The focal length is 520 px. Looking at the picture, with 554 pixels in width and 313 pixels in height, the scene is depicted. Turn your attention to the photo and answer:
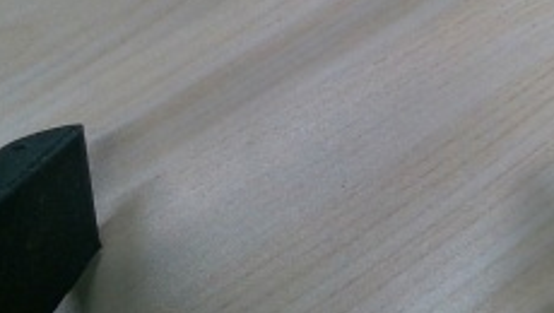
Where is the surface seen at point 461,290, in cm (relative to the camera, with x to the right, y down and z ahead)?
(4.6, 3.3, 13.1)

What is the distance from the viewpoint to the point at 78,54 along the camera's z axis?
0.532 feet

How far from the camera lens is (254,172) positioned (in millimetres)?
145

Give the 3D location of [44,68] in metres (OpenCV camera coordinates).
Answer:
(-0.071, -0.027, 0.160)

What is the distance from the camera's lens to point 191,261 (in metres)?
0.136

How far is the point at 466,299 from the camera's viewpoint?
0.426ft

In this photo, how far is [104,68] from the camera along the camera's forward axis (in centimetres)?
15.9

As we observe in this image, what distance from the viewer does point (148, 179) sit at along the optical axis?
14.5 centimetres

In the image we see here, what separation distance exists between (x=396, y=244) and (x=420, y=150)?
0.092 feet

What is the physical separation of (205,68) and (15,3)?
0.068m

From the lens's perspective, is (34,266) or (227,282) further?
(227,282)

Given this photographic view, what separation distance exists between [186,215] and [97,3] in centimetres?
8.0

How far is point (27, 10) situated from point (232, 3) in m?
0.066

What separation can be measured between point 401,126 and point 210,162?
5.5cm

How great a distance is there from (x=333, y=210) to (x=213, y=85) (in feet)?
0.170

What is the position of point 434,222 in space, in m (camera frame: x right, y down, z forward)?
(0.042, 0.017, 0.138)

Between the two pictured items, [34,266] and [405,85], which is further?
[405,85]

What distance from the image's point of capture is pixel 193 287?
0.436 feet

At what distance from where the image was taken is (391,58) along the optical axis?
0.521 ft

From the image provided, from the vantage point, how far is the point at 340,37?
0.533 ft

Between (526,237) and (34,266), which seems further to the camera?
(526,237)
